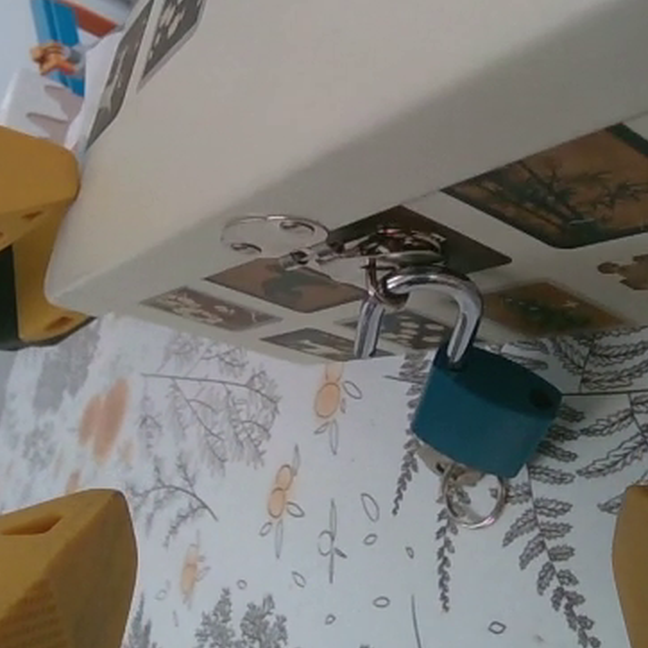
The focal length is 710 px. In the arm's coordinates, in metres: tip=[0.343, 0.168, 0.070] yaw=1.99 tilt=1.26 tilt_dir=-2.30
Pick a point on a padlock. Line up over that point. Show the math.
Padlock: at (486, 405)
Going straight down, the gripper lands at: (628, 572)
Error right in the picture ≈ -0.006 m
Error up in the picture ≈ 0.027 m
Picture right, in the arm's axes = (cos(yaw), sin(yaw)) = (cos(1.99), sin(1.99)) = (-0.407, 0.913)
Picture up, in the arm's axes = (-sin(yaw), cos(yaw)) = (-0.913, -0.407)
Move = error right × picture right + error up × picture up = -0.006 × (-0.407, 0.913) + 0.027 × (-0.913, -0.407) = (-0.022, -0.016) m
New position = tip + move = (0.343, 0.168) + (-0.022, -0.016) = (0.321, 0.152) m
Distance to move = √((-0.022)² + (-0.016)²) = 0.027 m
Lined up before the move (within 0.02 m)? 0.027 ≥ 0.02, so no
